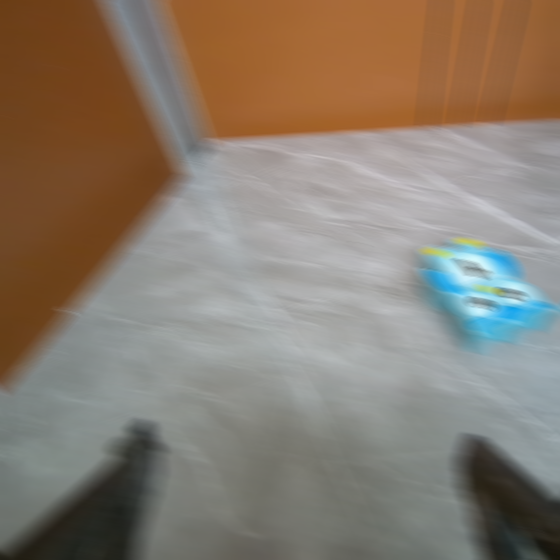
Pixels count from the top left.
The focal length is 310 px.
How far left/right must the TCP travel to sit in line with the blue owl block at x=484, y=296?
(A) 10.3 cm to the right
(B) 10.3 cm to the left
(A) 10.3 cm to the right

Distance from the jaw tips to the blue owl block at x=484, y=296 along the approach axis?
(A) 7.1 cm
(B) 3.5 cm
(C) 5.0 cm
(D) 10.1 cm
(D) 10.1 cm

